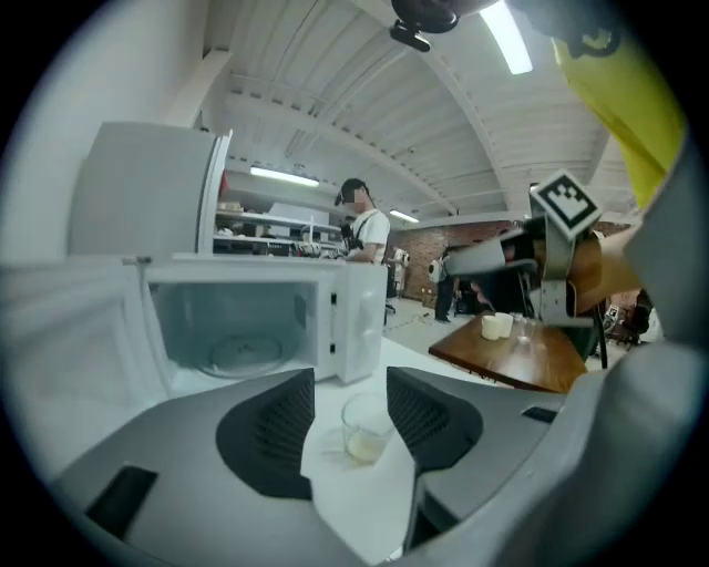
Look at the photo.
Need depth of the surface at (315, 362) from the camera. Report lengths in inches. About 13.1 in
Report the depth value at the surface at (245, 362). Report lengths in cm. About 31.6 cm
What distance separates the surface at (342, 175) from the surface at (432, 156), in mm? About 1842 mm
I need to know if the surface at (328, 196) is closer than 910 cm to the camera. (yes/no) Yes
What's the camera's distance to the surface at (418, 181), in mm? About 2968 mm
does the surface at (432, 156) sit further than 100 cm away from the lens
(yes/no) Yes
